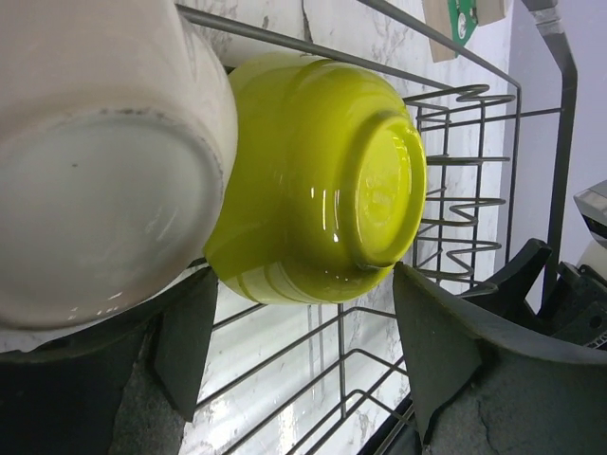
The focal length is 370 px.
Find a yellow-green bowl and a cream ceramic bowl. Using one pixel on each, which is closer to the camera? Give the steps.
Yellow-green bowl: pixel (321, 215), depth ≈ 11.3 cm
Cream ceramic bowl: pixel (119, 111), depth ≈ 6.3 cm
Compare the depths: 6.3 < 11.3
Answer: cream ceramic bowl
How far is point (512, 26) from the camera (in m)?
0.605
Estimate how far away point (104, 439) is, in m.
0.071
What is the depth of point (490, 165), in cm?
56.3
